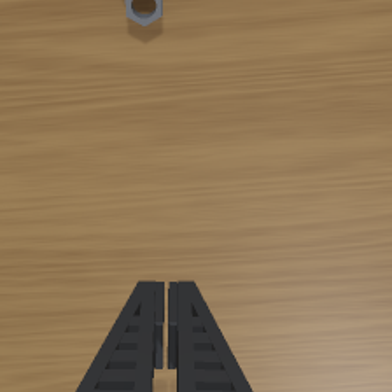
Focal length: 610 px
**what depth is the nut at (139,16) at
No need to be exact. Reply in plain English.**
214 mm or so.

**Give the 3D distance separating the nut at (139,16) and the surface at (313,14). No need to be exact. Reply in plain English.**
Somewhere around 64 mm.

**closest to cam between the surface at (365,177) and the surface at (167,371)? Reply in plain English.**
Should be the surface at (365,177).

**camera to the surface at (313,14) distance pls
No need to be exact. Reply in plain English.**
I'd estimate 221 mm.

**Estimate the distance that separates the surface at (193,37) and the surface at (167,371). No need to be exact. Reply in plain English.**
Around 167 mm.

